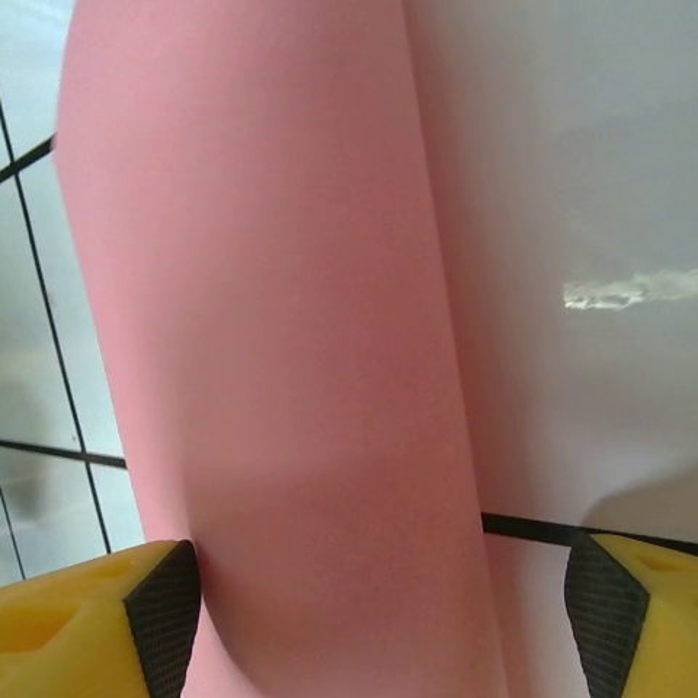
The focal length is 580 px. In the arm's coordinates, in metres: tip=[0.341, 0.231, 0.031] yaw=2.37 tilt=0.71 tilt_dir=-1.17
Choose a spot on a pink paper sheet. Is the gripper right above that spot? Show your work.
Pink paper sheet: pixel (242, 149)
Where the gripper would land: (384, 567)
Offset right in the image ≈ -0.016 m
Offset up in the image ≈ 0.065 m
Image right, in the arm's axes = (cos(yaw), sin(yaw)) = (cos(2.37), sin(2.37)) = (-0.717, 0.697)
Image up, in the arm's axes = (-sin(yaw), cos(yaw)) = (-0.697, -0.717)
Move = offset right × image right + offset up × image up = -0.016 × (-0.717, 0.697) + 0.065 × (-0.697, -0.717) = (-0.034, -0.058) m
Goal = tip + move = (0.341, 0.231) + (-0.034, -0.058) = (0.307, 0.173) m
Distance to move = √((-0.034)² + (-0.058)²) = 0.067 m
Lined up (within 0.02 m)? 0.067 ≥ 0.02, so no
